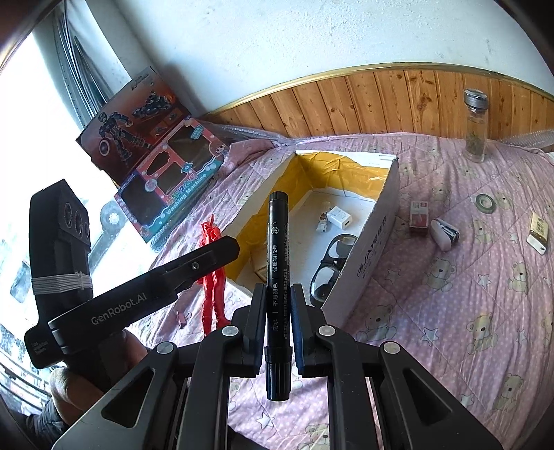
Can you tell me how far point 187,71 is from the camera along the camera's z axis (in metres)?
0.636

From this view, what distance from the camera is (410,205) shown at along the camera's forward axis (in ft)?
1.195

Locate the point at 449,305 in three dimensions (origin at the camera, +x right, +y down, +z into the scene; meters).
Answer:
(0.254, 0.104, 0.225)

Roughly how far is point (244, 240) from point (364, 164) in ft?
0.879

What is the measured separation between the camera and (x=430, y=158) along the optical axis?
418 mm

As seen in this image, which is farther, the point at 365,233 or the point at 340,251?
the point at 340,251

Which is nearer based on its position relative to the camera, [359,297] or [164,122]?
[359,297]

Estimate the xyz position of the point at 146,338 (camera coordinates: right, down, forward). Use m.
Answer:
(-0.330, 0.263, 0.419)

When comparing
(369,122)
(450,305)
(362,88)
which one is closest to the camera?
(450,305)

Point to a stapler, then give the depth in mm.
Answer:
[445, 234], 273 mm

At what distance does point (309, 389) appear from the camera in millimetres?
240

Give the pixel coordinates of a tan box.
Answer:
(538,235)

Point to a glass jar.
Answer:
[476,128]

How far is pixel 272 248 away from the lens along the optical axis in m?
0.130

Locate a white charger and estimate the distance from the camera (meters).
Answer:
[339,218], 0.399 meters

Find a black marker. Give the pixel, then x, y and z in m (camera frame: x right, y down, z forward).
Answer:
[277, 249], at (0.000, 0.009, 0.129)

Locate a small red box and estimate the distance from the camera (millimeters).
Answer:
[417,215], 329 millimeters

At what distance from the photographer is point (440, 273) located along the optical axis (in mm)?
261

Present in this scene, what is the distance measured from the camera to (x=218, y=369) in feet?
0.192

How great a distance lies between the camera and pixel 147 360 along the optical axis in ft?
0.185

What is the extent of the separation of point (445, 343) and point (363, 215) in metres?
0.289

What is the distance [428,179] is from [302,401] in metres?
0.498

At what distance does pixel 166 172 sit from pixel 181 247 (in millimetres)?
346
